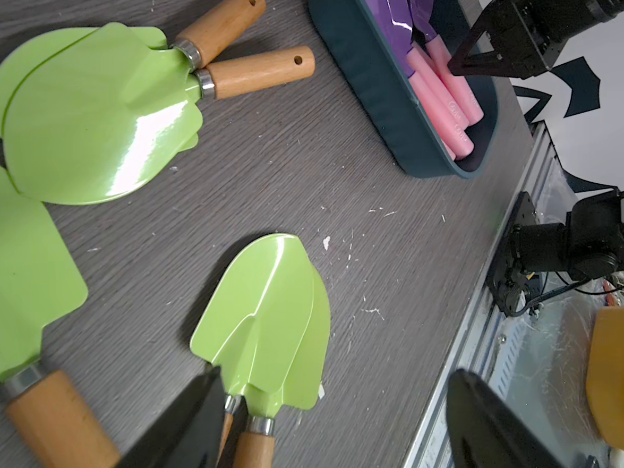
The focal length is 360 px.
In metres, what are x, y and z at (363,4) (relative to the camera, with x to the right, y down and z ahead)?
(0.039, -0.164, 0.253)

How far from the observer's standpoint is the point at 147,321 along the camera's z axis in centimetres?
21.1

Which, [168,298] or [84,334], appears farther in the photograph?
[168,298]

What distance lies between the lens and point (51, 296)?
7.14 inches

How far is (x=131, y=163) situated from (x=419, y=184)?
11.37 inches

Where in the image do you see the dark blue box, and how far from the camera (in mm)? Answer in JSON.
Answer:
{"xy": [366, 68], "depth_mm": 293}

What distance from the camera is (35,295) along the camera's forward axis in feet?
0.584

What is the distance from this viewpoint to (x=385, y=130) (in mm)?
331

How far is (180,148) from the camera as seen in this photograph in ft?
0.722

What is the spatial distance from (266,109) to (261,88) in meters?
0.025

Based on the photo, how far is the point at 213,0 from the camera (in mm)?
247

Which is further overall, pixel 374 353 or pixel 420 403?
pixel 420 403

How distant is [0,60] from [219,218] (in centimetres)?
13.3

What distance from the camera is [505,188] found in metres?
0.521

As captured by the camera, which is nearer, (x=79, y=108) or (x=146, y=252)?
(x=79, y=108)

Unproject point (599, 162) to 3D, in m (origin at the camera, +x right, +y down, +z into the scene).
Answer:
(0.552, -0.130, 0.645)

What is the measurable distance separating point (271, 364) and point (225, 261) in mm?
70

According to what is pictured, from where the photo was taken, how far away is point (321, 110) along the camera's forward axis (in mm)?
304
